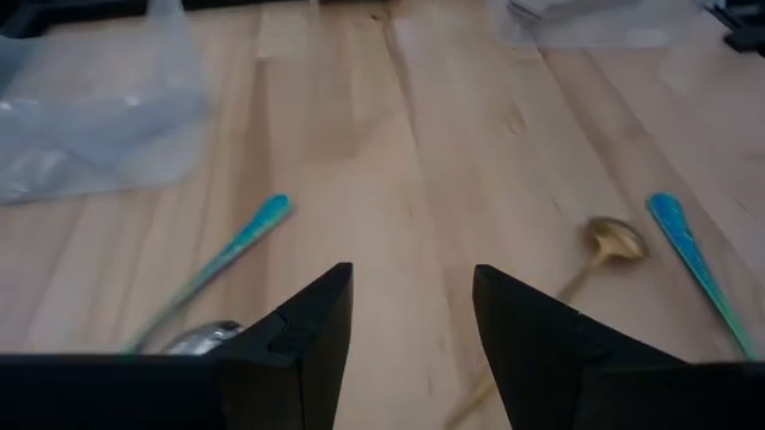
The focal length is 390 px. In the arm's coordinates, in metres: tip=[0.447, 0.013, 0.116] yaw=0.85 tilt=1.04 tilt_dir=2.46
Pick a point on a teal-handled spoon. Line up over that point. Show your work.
Teal-handled spoon: at (275, 209)
Where the gripper would land: (421, 401)
Gap right in the picture ~ -0.097 m
Gap up in the picture ~ 0.125 m
Picture right, in the arm's axes = (cos(yaw), sin(yaw)) = (cos(0.85), sin(0.85)) = (0.660, 0.751)
Picture up, in the arm's axes = (-sin(yaw), cos(yaw)) = (-0.751, 0.660)
Move = gap right * picture right + gap up * picture up = -0.097 * (0.660, 0.751) + 0.125 * (-0.751, 0.660) = (-0.158, 0.010) m
Target = tip + move = (0.447, 0.013) + (-0.158, 0.010) = (0.289, 0.023) m
Length of the move = sqrt((-0.158)**2 + 0.010**2) = 0.158 m
Lined up to begin with (within 0.02 m)? 0.158 >= 0.02, so no
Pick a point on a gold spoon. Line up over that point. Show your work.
Gold spoon: at (619, 243)
Where the gripper would land: (421, 401)
Gap right in the picture ~ 0.134 m
Gap up in the picture ~ 0.093 m
Picture right, in the arm's axes = (cos(yaw), sin(yaw)) = (cos(0.85), sin(0.85)) = (0.660, 0.751)
Picture up, in the arm's axes = (-sin(yaw), cos(yaw)) = (-0.751, 0.660)
Move = gap right * picture right + gap up * picture up = 0.134 * (0.660, 0.751) + 0.093 * (-0.751, 0.660) = (0.019, 0.162) m
Target = tip + move = (0.447, 0.013) + (0.019, 0.162) = (0.466, 0.175) m
Length of the move = sqrt(0.019**2 + 0.162**2) = 0.163 m
Lined up to begin with (within 0.02 m)? 0.163 >= 0.02, so no
